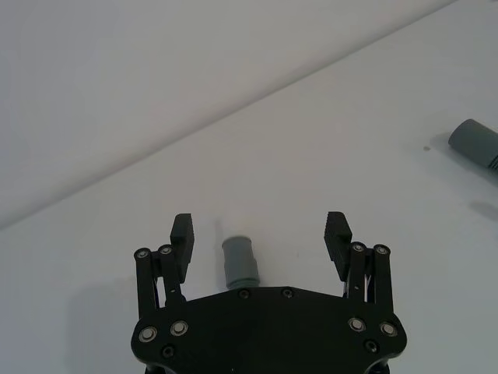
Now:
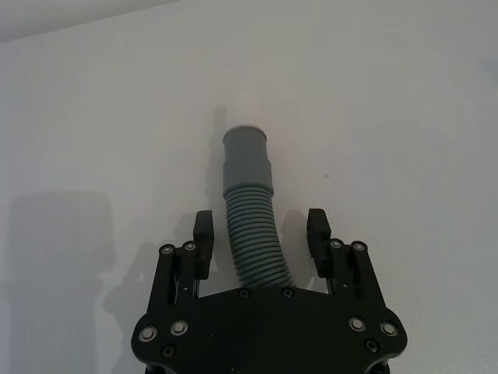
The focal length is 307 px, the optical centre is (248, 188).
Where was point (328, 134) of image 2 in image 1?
[293, 226]
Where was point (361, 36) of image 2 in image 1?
[306, 144]
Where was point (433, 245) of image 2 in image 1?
hidden
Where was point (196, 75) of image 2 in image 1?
[195, 200]
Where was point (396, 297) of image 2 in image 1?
hidden
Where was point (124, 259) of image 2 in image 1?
hidden
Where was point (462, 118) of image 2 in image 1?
[385, 195]
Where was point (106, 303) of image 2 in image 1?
out of view
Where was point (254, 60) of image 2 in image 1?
[233, 179]
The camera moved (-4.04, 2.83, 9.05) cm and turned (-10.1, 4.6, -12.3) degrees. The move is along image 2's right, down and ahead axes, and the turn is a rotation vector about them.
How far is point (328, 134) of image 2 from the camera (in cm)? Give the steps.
Match in image 1: (293, 226)
Lens distortion: small
Corrected for the turn = (293, 226) rotated by (10.1, -4.6, 12.3) degrees = (265, 178)
Disparity in x = 265 - 328 = -63 px
Pixels from centre = 265 - 248 = 17 px
Depth = (focal length * move right - pixels from centre * move ahead) / disparity = (307 * (-4.04) - 17 * 9.05) / (-63) = (-1240.28 - 153.85) / (-63) = -1394.13 / (-63) = 22.1 cm
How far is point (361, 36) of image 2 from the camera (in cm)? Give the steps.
Match in image 1: (306, 144)
Lens distortion: small
Corrected for the turn = (306, 144) rotated by (10.1, -4.6, 12.3) degrees = (297, 99)
Disparity in x = 297 - 361 = -64 px
Pixels from centre = 297 - 248 = 49 px
Depth = (focal length * move right - pixels from centre * move ahead) / disparity = (307 * (-4.04) - 49 * 9.05) / (-64) = (-1240.28 - 443.45) / (-64) = -1683.73 / (-64) = 26.3 cm
